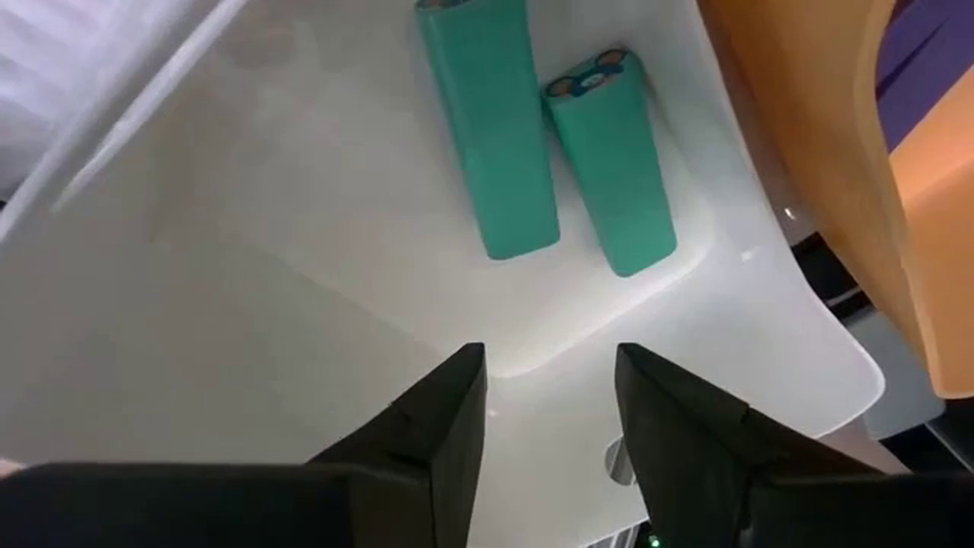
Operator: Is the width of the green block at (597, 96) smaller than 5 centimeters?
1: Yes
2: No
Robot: 1
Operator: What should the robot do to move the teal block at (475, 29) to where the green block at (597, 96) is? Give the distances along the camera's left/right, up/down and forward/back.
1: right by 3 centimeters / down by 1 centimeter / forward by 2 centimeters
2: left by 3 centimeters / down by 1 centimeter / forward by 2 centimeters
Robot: 1
